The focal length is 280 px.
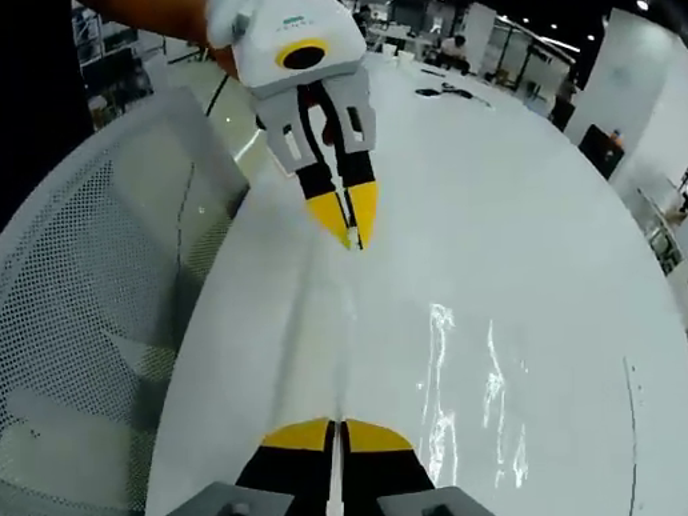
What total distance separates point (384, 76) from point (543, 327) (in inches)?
35.25

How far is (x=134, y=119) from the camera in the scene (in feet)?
0.634

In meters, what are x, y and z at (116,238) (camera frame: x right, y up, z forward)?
(-0.195, 0.023, 0.185)

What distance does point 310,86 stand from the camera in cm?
17.8

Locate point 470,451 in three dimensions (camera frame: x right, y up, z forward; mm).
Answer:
(107, -156, 174)

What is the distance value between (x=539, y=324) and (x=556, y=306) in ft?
0.187

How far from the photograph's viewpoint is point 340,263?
27.6 cm

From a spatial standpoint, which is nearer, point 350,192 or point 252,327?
point 350,192

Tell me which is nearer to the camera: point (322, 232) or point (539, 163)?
point (322, 232)

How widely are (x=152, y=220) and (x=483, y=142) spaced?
0.658m

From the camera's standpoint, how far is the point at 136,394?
167mm

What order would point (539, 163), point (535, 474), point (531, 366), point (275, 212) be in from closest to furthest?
point (535, 474) → point (531, 366) → point (275, 212) → point (539, 163)

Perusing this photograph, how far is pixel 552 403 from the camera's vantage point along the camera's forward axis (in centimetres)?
20.4

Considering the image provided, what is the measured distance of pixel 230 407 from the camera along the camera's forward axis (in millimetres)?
177

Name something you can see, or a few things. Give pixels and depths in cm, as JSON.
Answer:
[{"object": "bag", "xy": [467, 382], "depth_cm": 21.4}, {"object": "table", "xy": [560, 182], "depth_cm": 55.3}]

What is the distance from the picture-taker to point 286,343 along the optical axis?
0.217 meters

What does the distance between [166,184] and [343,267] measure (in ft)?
0.661

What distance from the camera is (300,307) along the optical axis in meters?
0.240
